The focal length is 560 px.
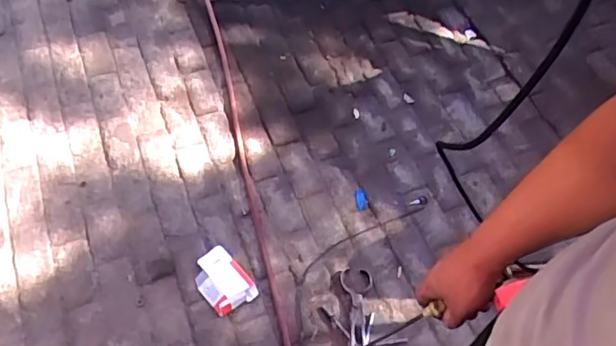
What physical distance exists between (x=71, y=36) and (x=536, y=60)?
6.069 ft

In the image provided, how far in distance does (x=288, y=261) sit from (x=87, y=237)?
0.605 metres

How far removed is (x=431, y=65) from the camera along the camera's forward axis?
7.267 feet

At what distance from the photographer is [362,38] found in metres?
2.245

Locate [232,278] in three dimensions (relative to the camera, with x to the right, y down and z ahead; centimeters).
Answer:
(-21.3, 29.9, 159.6)

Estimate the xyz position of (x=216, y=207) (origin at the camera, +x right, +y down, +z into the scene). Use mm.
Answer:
(-285, 108, 1750)

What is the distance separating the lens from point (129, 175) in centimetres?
178.5

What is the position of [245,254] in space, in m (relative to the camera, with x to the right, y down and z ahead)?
(-0.188, 0.243, 1.676)

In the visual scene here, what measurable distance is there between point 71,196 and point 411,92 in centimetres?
124.9

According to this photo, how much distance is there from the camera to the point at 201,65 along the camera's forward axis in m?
2.102

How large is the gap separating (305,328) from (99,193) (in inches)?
30.62

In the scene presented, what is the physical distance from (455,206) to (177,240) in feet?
2.872

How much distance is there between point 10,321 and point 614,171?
1539mm

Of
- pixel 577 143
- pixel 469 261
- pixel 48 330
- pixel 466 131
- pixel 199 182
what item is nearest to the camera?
pixel 577 143

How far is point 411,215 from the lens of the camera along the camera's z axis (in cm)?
177.4

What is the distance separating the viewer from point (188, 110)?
78.54 inches

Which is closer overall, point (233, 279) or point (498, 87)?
point (233, 279)

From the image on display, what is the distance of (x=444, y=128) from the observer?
2059mm

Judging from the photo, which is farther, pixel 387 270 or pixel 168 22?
pixel 168 22

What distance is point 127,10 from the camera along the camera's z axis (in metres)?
2.248

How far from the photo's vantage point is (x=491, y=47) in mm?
2323

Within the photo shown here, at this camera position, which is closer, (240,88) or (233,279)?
(233,279)

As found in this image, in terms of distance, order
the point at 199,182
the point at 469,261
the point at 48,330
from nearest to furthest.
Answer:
the point at 469,261, the point at 48,330, the point at 199,182
